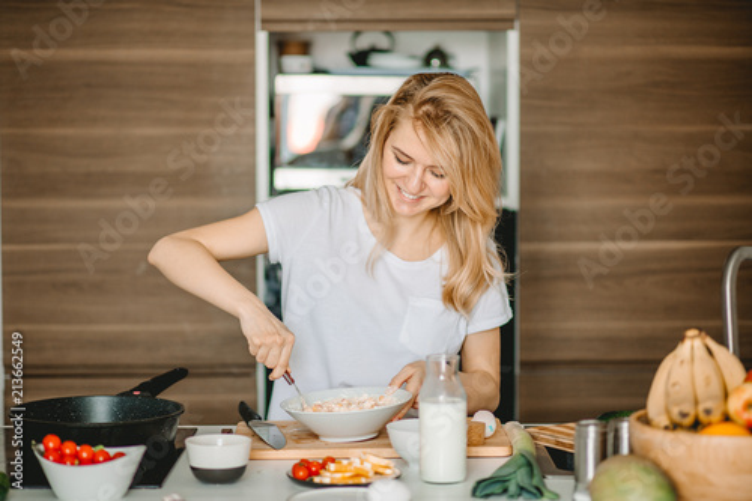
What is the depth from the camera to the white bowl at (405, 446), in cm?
135.6
